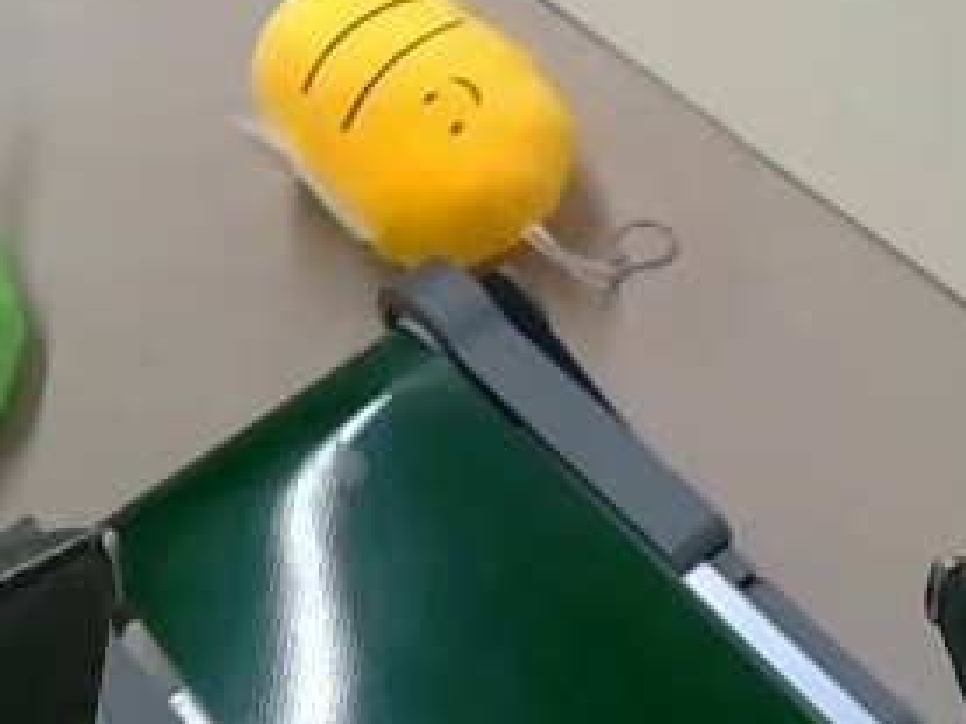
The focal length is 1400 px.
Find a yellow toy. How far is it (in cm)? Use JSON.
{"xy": [421, 124], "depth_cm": 33.6}
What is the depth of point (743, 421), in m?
0.335
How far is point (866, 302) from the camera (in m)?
0.349
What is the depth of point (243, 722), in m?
0.231
